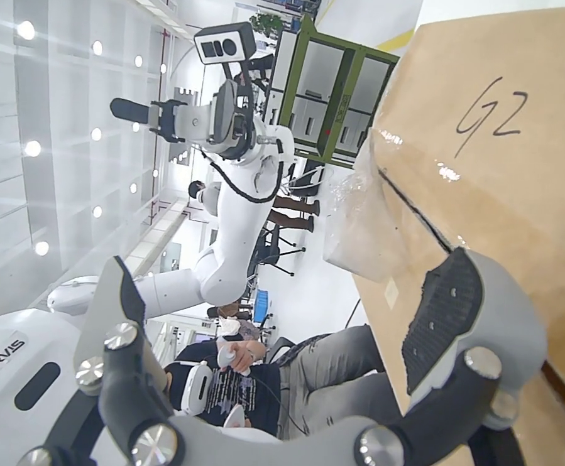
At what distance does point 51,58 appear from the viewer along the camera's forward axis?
3979 millimetres

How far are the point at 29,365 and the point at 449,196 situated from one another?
0.486m

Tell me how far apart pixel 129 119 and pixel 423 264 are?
0.327 m

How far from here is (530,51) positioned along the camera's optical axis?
0.138m

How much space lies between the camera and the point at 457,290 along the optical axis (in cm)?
8.4

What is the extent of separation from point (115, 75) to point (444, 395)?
6.480m

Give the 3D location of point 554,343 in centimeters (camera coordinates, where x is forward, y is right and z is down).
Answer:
(10.3, 9.9, 4.0)

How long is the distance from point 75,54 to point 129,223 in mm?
2943

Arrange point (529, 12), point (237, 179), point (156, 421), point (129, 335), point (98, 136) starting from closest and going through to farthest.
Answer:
point (156, 421)
point (129, 335)
point (529, 12)
point (237, 179)
point (98, 136)

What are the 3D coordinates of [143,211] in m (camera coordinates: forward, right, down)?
(6.146, -2.929, -0.403)

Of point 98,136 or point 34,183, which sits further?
point 98,136

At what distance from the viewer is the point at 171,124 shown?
1.159 feet

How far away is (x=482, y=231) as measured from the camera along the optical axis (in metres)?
0.145

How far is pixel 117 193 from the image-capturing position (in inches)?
218.69

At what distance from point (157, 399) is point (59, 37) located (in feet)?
18.921

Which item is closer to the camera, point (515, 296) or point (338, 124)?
point (515, 296)

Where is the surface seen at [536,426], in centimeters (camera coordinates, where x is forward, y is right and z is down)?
(10.9, 10.1, 7.7)

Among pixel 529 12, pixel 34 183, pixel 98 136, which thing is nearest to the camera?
pixel 529 12

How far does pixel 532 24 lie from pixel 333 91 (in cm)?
180.7

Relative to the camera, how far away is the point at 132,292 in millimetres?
103

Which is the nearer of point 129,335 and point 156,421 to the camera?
point 156,421

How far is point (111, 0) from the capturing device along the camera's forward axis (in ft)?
15.610

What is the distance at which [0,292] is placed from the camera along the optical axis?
3783 millimetres
